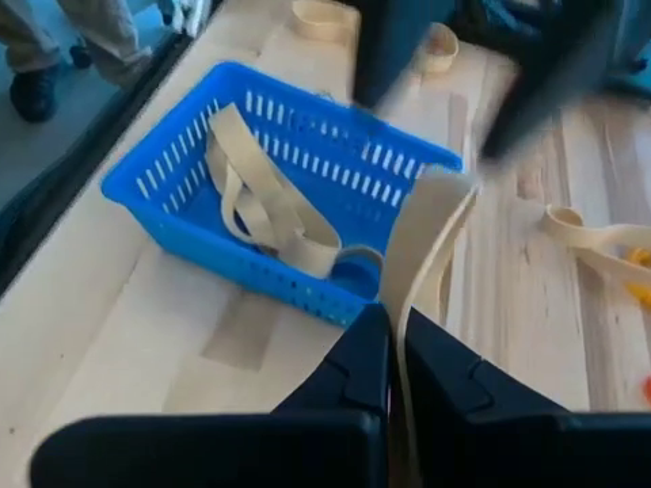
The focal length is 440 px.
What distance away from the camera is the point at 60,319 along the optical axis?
226mm

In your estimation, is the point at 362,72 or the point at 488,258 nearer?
the point at 362,72

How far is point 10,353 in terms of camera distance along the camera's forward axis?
214 millimetres

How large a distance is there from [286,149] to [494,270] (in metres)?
0.155

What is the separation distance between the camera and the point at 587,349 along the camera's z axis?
256mm

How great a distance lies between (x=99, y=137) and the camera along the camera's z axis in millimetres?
290

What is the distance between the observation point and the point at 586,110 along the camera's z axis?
388 mm

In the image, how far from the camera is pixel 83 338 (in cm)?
22.2

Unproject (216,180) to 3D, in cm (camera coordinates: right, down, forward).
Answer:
(-6.3, -3.7, 26.2)

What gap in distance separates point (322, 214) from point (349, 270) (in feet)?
0.141

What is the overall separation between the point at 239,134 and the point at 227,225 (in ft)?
0.161

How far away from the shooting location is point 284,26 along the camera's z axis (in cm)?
38.5

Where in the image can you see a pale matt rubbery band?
(421,258)

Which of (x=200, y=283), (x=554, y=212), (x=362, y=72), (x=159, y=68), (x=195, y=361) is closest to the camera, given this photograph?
(x=362, y=72)

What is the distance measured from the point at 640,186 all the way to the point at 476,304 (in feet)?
0.668

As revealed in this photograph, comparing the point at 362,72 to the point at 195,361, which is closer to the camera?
the point at 362,72

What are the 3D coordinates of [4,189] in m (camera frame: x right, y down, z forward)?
(-0.788, -0.135, 1.127)

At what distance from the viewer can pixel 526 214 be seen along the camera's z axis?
0.308m

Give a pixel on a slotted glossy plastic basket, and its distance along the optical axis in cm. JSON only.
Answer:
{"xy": [171, 190], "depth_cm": 24.7}
